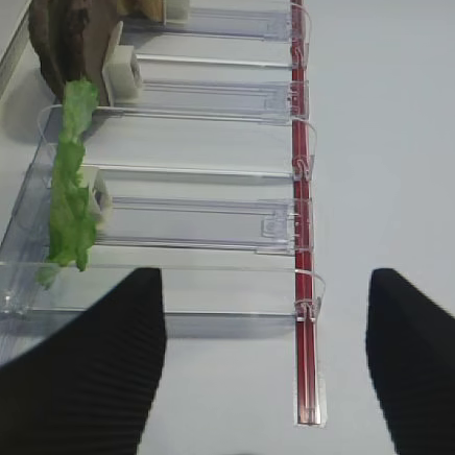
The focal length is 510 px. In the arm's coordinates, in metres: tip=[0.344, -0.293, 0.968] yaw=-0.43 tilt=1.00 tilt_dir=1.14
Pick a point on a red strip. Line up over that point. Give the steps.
Red strip: pixel (298, 163)
Spot straight below the gripper: (262, 432)
Error right in the picture ≈ 0.024 m
Error up in the picture ≈ 0.177 m
Picture right, in the arm's axes = (cos(yaw), sin(yaw)) = (cos(-0.43), sin(-0.43)) = (0.909, -0.417)
Picture up, in the arm's axes = (-sin(yaw), cos(yaw)) = (0.417, 0.909)
Move = error right × picture right + error up × picture up = 0.024 × (0.909, -0.417) + 0.177 × (0.417, 0.909) = (0.096, 0.151) m
Target = tip + move = (0.344, -0.293) + (0.096, 0.151) = (0.440, -0.142) m
Distance to move = √(0.096² + 0.151²) = 0.179 m
Already lined up (within 0.02 m)? 0.179 ≥ 0.02, so no
